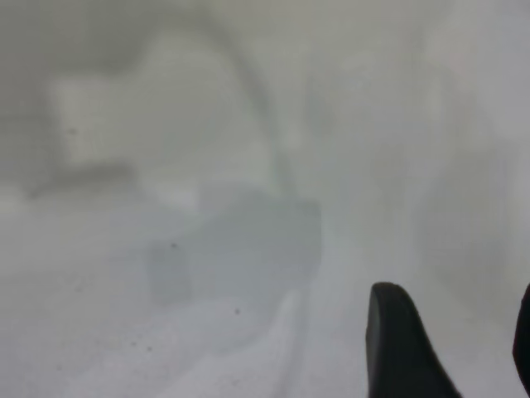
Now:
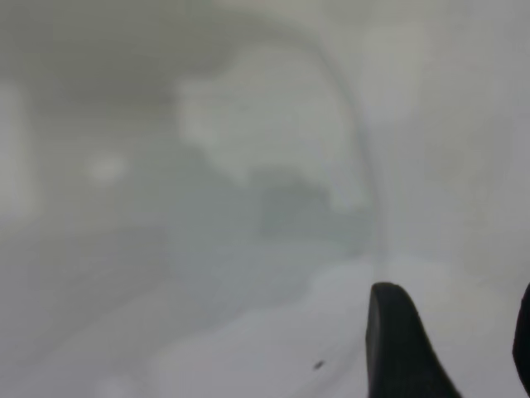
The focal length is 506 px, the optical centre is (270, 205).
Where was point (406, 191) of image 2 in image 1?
[296, 223]
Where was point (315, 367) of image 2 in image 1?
out of view
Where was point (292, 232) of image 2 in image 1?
[154, 286]
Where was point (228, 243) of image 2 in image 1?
[60, 310]
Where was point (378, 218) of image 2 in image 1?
[265, 257]
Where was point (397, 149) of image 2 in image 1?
[284, 173]
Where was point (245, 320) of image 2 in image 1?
out of view
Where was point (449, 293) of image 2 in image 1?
[346, 335]
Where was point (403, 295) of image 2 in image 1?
on the gripper
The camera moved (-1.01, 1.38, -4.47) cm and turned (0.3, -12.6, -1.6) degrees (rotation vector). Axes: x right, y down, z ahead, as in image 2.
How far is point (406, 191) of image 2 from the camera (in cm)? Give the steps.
Match in image 1: (296, 223)
Lens distortion: small
With the camera's turn undone = (296, 223) rotated by (-0.3, 12.6, 1.6) degrees = (410, 229)
Shift in y = 229 - 191 = 38 px
Pixels from centre = 229 - 205 = 24 px
Depth = (focal length · move down - pixels from centre · move ahead) / shift = (506 · 1.38 - 24 · (-4.47)) / 38 = (698.28 - (-107.28)) / 38 = 805.56 / 38 = 21.2 cm
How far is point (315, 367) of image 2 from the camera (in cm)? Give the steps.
Match in image 1: out of view, so can't triangulate
Depth ≈ 22.4 cm
